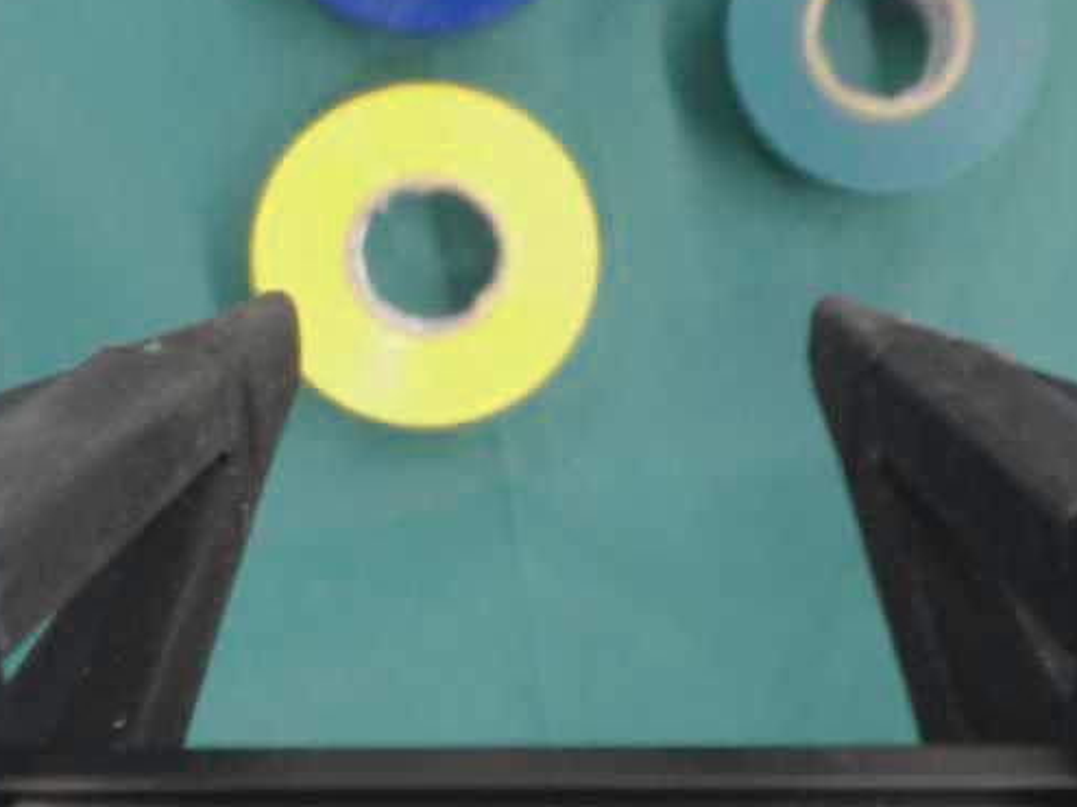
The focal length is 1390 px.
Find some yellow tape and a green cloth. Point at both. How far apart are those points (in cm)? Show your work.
Yellow tape: at (410, 371), depth ≈ 30.4 cm
Green cloth: at (622, 561), depth ≈ 32.8 cm
Difference in the image plane ≈ 6.6 cm
Depth difference = 32.8 - 30.4 = 2.4 cm
Straight-line distance = √(difference in the image plane² + depth difference²) = √(6.6² + 2.4²) = 7.0 cm
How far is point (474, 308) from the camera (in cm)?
30.9
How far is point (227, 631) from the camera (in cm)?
32.3
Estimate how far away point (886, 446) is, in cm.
14.1
